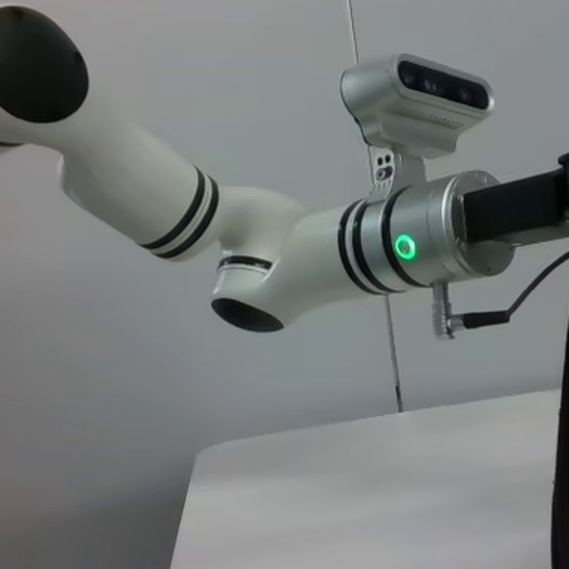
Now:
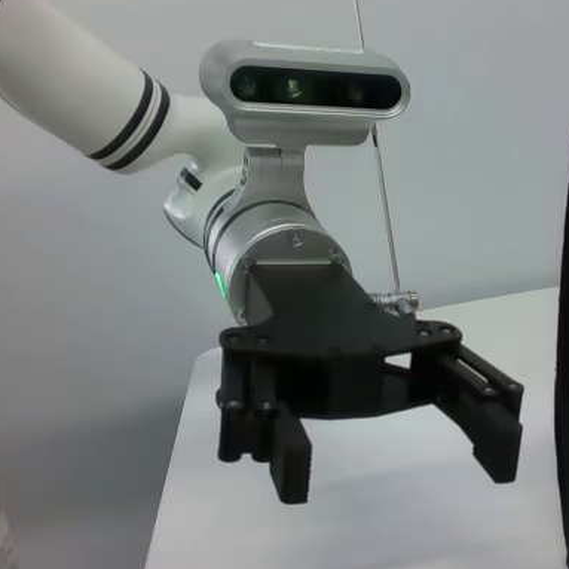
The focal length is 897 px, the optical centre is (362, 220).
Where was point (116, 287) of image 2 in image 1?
[124, 376]
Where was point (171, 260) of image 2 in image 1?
[179, 351]
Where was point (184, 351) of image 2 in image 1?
[188, 442]
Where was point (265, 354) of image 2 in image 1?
moved
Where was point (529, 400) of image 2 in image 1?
[529, 503]
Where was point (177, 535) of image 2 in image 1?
out of view
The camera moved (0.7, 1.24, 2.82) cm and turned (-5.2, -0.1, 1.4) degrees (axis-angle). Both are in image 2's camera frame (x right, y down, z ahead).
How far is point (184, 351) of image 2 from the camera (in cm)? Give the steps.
Same point in image 1: (188, 442)
Lens distortion: small
Without the rotation = (188, 442) rotated by (5.2, 0.1, -1.4) degrees = (197, 361)
Shift in x = 197 - 184 = 13 px
Pixels from centre = 197 - 362 = -165 px
Depth = (focal length · move right - pixels from centre · move ahead) / shift = (897 · 0.7 - (-165) · 2.82) / 13 = (627.9 - (-465.3)) / 13 = 1093.2 / 13 = 84.1 cm
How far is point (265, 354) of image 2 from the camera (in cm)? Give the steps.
Same point in image 1: it moved, so can't triangulate
Depth by eye ≈ 31.9 cm
